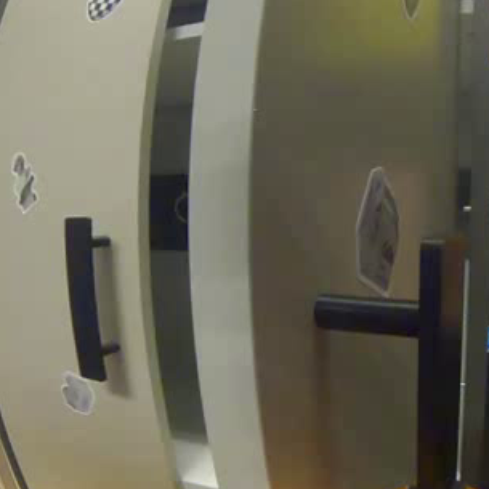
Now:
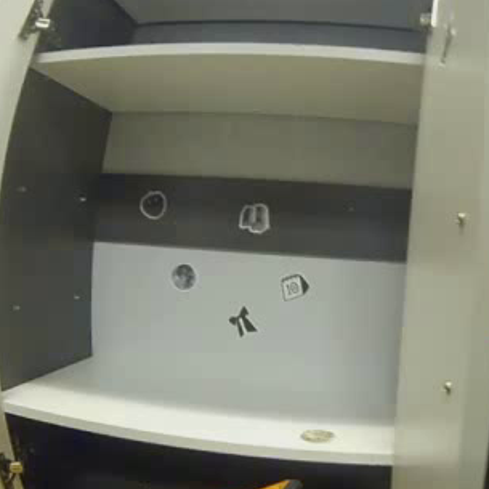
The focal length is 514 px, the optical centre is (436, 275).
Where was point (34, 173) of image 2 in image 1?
hidden
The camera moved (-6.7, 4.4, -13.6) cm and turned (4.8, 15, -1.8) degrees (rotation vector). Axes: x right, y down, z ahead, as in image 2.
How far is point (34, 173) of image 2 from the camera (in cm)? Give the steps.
In image 1: hidden, so can't triangulate
Depth: about 46.0 cm
